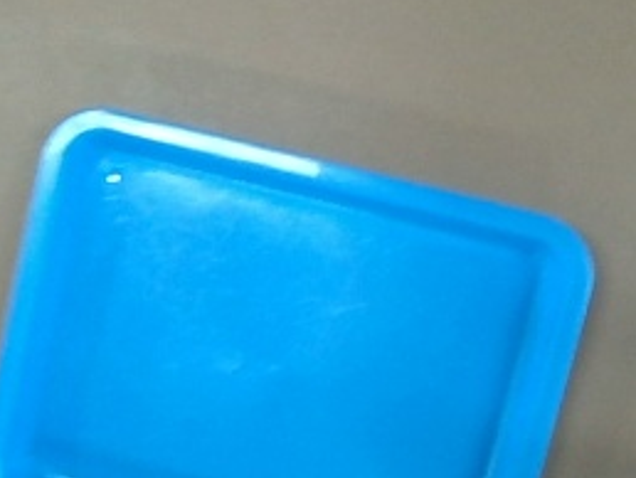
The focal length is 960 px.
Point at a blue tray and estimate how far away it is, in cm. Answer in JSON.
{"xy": [279, 383], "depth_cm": 59.9}
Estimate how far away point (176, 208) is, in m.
0.600
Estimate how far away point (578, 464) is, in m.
0.580
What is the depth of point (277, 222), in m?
0.592
